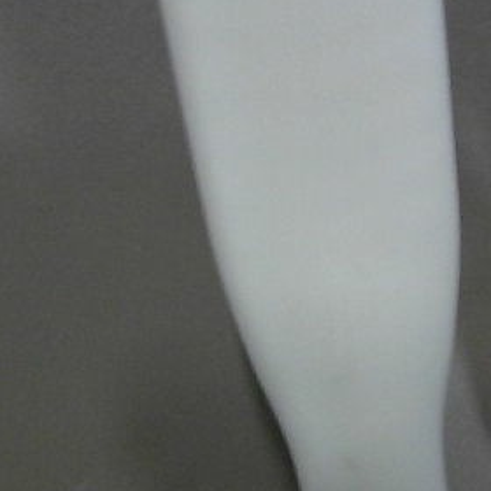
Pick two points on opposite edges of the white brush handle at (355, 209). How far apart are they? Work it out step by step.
Real size: about 4.4 cm
Edge pixels: (210, 223), (454, 200)
Apparent size = sqrt((454 - 210)^2 + (223 - 200)^2) = 245 px
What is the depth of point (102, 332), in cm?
18.4
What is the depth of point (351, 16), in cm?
13.2
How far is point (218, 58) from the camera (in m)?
0.136
